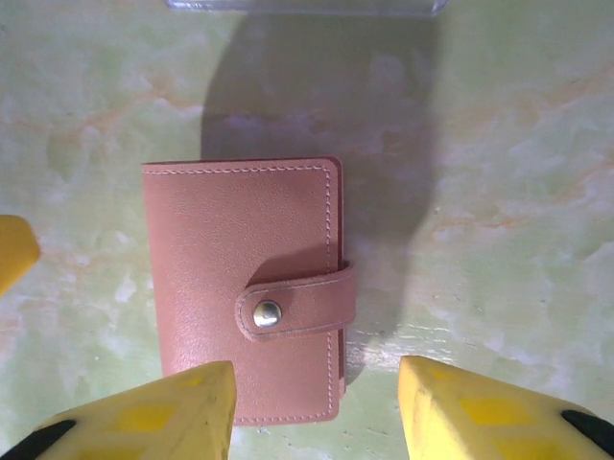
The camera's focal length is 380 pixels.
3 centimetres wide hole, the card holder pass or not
No
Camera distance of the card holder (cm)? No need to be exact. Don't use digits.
Thirteen centimetres
